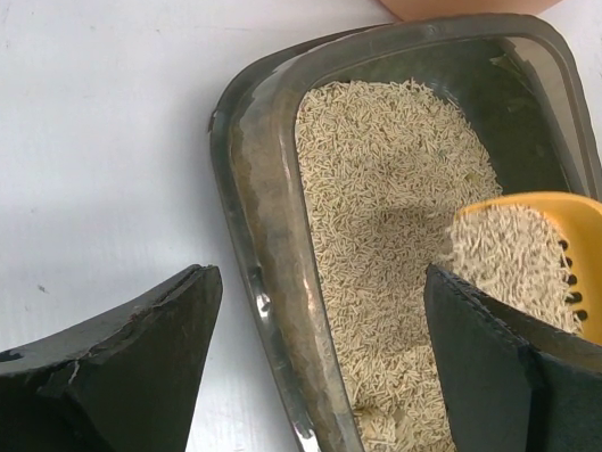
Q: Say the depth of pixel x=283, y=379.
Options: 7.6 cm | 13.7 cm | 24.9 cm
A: 24.9 cm
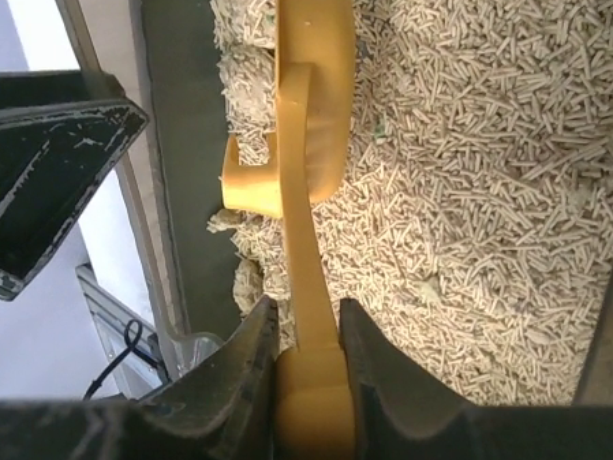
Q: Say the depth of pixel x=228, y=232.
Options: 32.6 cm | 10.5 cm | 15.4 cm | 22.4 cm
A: 32.6 cm
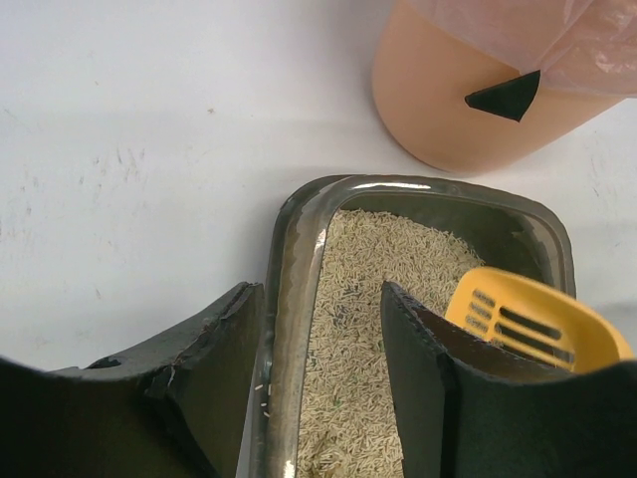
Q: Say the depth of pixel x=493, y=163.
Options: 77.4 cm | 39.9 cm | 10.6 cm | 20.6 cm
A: 39.9 cm
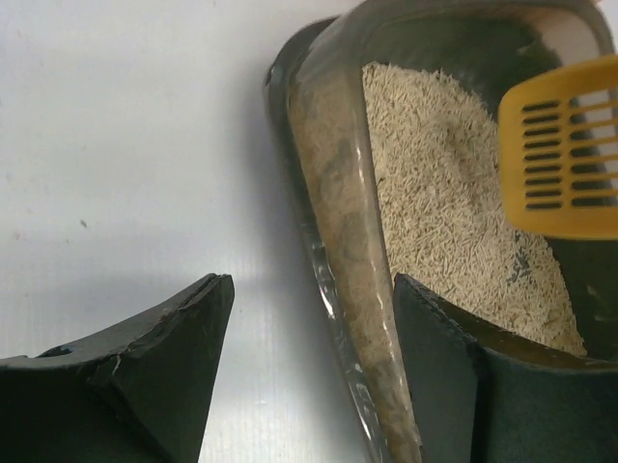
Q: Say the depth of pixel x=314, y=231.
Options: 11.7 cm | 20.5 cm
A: 20.5 cm
